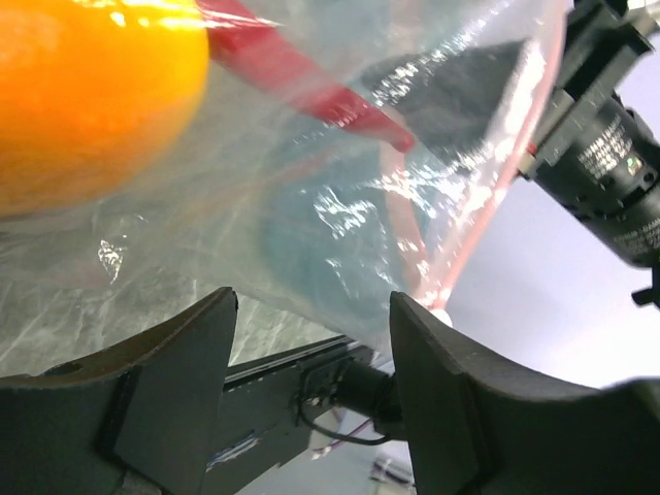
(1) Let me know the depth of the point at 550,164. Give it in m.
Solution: 0.197
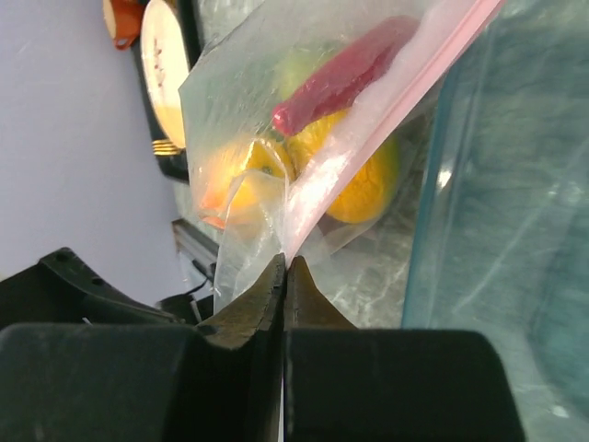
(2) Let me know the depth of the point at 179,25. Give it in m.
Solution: 0.454
